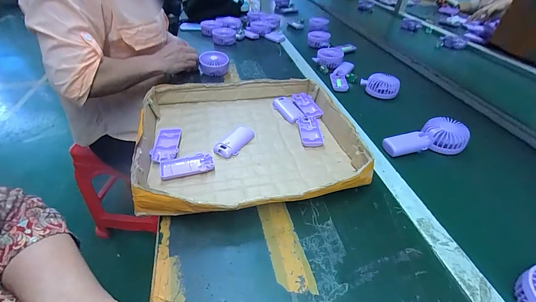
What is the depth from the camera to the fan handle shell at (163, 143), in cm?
50.7
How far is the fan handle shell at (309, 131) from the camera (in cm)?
57.1
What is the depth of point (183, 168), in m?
0.468
